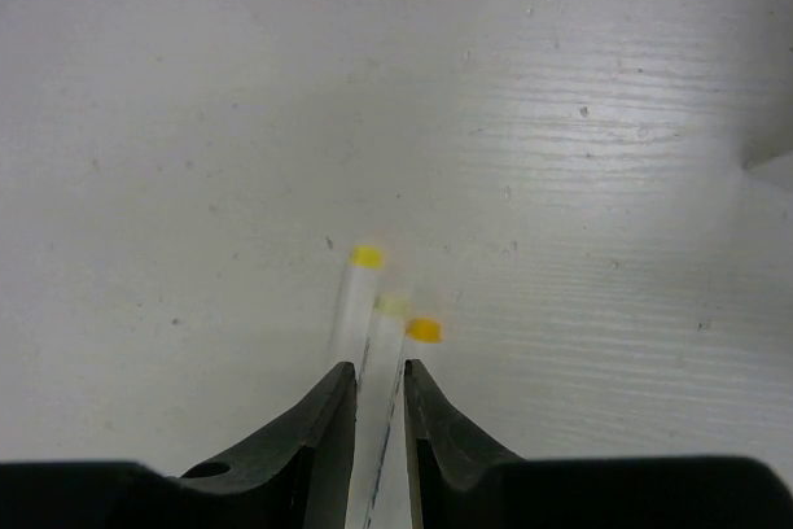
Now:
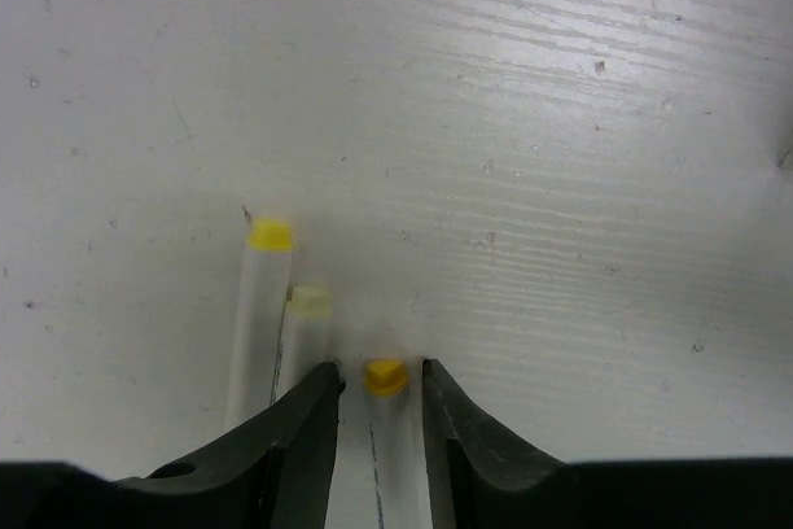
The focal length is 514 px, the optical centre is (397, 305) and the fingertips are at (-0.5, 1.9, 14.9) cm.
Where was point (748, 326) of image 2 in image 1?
[746, 304]
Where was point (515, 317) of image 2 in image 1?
[538, 308]
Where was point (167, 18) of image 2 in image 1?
[276, 114]
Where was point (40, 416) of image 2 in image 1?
[176, 410]
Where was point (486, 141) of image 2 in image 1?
[503, 174]
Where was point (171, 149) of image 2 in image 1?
[277, 200]
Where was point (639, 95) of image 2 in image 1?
[618, 127]
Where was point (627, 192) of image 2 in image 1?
[620, 201]
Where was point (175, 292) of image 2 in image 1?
[279, 305]
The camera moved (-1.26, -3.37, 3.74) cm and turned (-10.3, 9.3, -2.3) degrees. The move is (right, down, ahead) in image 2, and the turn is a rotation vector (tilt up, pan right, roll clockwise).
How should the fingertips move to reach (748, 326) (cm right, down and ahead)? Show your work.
Same point in image 1: (746, 304)
Lens distortion: small
Without the rotation = (746, 304) rotated by (10.3, -9.3, 2.3) degrees = (640, 226)
Disparity in x = 640 - 748 = -108 px
Pixels from centre = 640 - 397 = 243 px
Depth = (focal length × move right - pixels from centre × move ahead) / disparity = (514 × (-1.26) - 243 × 3.74) / (-108) = (-647.64 - 908.82) / (-108) = -1556.46 / (-108) = 14.4 cm
Right of the camera ≈ 10.0 cm
Down from the camera ≈ 0.6 cm
From the fingertips = (right, down, depth) - fingertips = (10.0, 0.6, 14.4) - (-0.5, 1.9, 14.9) = (10.5, -1.3, -0.5) cm
If I closed now, would that point be between the fingertips? no
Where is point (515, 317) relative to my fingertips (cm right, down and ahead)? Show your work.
Same point in image 1: (538, 308)
Lens distortion: small
Without the rotation = (538, 308) rotated by (10.3, -9.3, 2.3) degrees = (454, 220)
Disparity in y = 220 - 317 = -97 px
Pixels from centre = 220 - 305 = -85 px
Depth = (focal length × move down - pixels from centre × move ahead) / disparity = (514 × (-3.37) - (-85) × 3.74) / (-97) = (-1732.18 - (-317.9)) / (-97) = -1414.28 / (-97) = 14.6 cm
Right of the camera = (x - centre x) × depth / focal length = (515 - 397) × 14.6 / 514 = 3.4 cm
Down from the camera = (y - centre y) × depth / focal length = (317 - 305) × 14.6 / 514 = 0.3 cm
From the fingertips = (right, down, depth) - fingertips = (3.4, 0.3, 14.6) - (-0.5, 1.9, 14.9) = (3.9, -1.6, -0.3) cm
If I closed now, would that point be between the fingertips? maybe
